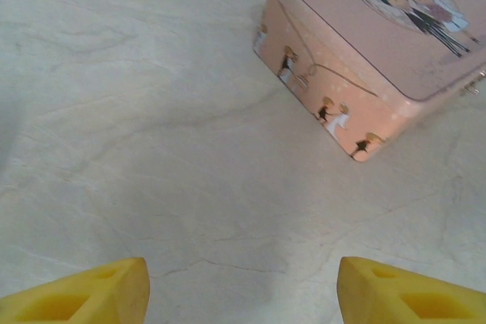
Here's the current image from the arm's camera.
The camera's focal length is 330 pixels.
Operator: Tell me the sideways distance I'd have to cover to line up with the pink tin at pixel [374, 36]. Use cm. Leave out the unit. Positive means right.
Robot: 10.8
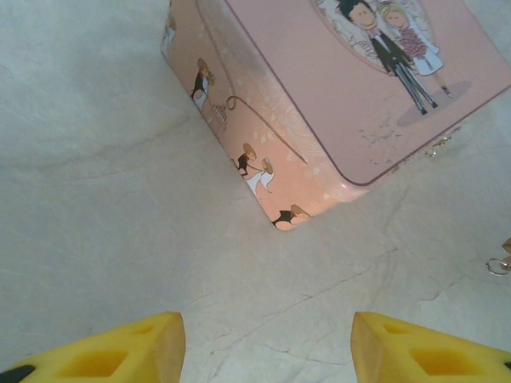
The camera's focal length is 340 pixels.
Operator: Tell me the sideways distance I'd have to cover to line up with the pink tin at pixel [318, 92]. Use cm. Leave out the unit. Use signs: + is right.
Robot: 2.8
